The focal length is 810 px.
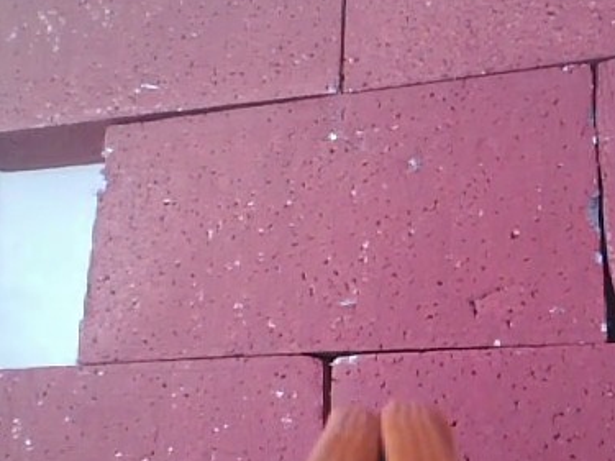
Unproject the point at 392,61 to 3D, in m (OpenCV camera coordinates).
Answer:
(0.039, -0.077, 0.368)

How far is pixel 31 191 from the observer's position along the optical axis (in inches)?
19.19

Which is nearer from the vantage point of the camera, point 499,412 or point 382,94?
point 499,412

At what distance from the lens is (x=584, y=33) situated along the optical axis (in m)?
0.334

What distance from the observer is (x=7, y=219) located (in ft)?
1.604

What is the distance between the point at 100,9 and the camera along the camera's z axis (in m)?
0.448

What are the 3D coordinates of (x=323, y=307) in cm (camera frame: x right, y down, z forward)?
(0.7, 3.3, 34.5)

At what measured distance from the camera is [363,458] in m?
0.097

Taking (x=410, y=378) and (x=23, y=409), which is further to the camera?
(x=23, y=409)

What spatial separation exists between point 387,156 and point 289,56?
76mm

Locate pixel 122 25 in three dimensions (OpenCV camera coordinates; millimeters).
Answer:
(-96, -107, 439)

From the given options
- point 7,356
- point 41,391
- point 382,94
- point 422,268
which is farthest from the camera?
point 7,356

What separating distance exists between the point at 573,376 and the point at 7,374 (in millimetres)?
263

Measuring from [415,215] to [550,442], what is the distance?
108 mm

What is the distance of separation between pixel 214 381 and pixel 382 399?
3.08 inches

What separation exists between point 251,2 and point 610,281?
22.3 centimetres

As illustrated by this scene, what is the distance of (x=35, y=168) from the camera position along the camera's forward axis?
0.485m

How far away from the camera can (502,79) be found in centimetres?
34.3

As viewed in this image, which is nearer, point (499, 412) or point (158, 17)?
point (499, 412)

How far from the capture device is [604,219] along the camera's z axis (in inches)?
12.14

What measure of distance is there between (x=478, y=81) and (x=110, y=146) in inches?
7.34

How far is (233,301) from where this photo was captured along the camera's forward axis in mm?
364

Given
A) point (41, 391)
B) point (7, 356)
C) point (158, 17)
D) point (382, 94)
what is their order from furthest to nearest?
1. point (7, 356)
2. point (158, 17)
3. point (41, 391)
4. point (382, 94)
